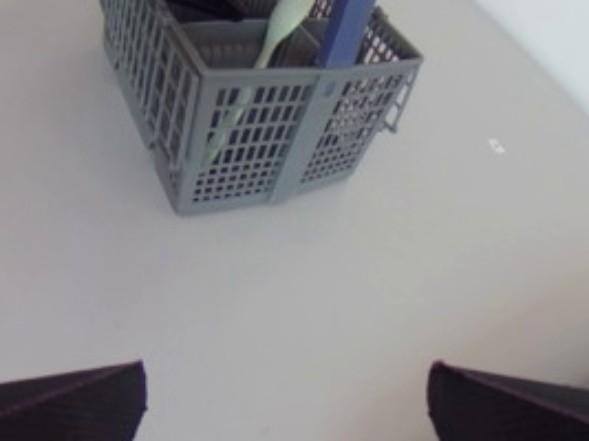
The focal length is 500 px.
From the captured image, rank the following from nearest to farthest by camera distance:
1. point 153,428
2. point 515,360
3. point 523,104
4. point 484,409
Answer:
1. point 484,409
2. point 153,428
3. point 515,360
4. point 523,104

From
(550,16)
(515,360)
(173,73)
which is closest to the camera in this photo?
(173,73)

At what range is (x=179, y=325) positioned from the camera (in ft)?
0.895

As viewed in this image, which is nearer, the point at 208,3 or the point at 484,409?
the point at 484,409

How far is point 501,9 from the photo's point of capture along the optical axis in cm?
72.0

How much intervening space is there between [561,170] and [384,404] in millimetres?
371

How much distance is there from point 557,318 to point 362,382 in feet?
0.629

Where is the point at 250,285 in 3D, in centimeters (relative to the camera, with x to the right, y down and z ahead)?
(-2.7, 3.9, 30.2)

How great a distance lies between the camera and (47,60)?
1.232ft

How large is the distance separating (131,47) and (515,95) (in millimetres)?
470

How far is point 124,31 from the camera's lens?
319 millimetres

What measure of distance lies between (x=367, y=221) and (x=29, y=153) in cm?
24.7

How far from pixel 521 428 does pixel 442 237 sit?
32.1 centimetres

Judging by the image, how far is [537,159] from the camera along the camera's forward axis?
1.633ft

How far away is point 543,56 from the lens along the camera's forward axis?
0.677 m

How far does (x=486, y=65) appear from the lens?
60.6 cm

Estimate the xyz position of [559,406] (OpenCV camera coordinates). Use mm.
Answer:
(37, 26, 60)

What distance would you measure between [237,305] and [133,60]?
17.8 centimetres

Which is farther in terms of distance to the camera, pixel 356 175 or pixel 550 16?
pixel 550 16

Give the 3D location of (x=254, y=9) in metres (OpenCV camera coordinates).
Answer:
(-0.025, -0.136, 0.304)

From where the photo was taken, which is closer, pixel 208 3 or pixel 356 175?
pixel 208 3

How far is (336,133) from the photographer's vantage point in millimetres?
314

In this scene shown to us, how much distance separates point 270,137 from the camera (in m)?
0.284
